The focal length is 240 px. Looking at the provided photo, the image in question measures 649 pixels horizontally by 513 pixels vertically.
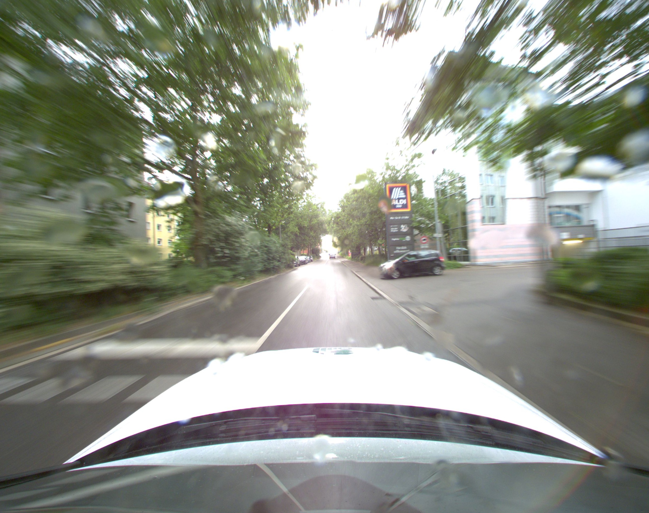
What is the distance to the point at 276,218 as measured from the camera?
2658cm

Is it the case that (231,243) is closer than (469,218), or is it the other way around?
(231,243)

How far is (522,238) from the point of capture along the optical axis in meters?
20.7

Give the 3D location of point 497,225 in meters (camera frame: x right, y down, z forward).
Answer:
(14.05, -2.42, 20.30)

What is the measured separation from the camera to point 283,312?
672 cm

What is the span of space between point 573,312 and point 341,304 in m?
5.36

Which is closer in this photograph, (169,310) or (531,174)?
(531,174)

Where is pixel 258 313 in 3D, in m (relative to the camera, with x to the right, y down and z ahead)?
(-1.90, 1.57, 6.56)

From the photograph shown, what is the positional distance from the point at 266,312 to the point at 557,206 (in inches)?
1290

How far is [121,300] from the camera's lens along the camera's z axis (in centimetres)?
674

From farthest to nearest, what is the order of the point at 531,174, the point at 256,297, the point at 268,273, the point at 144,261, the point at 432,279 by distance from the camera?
the point at 268,273, the point at 432,279, the point at 256,297, the point at 144,261, the point at 531,174

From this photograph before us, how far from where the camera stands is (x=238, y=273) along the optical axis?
13591 mm

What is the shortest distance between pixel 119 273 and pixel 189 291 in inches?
126

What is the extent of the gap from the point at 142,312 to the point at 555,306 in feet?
33.5

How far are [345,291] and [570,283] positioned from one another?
6964mm

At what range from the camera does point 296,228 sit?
187 ft

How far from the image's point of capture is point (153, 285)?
6.95 metres

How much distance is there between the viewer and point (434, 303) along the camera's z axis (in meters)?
6.97

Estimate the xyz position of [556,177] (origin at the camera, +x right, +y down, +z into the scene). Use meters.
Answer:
(6.16, -2.08, 6.58)

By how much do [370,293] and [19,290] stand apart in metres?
8.92

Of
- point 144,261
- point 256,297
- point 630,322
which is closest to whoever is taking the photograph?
point 630,322

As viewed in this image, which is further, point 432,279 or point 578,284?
point 432,279

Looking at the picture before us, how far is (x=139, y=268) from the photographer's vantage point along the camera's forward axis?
6.45 m
